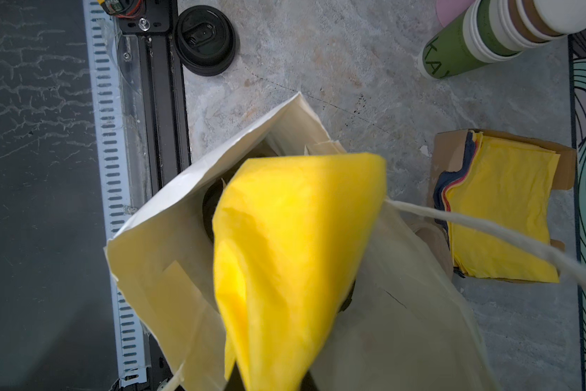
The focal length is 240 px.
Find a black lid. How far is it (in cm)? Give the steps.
Position in the image: (205, 41)
Edge pixels: (178, 54), (232, 26)
Span in pixels = √((232 − 178)² + (54 − 26)²) = 61 px
Real span ≈ 8.9 cm
Depth = focal length × real span / span in pixels = 240 × 8.9 / 61 = 35.0 cm
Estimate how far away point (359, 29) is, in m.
0.40
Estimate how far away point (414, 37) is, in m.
0.41
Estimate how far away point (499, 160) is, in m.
0.38
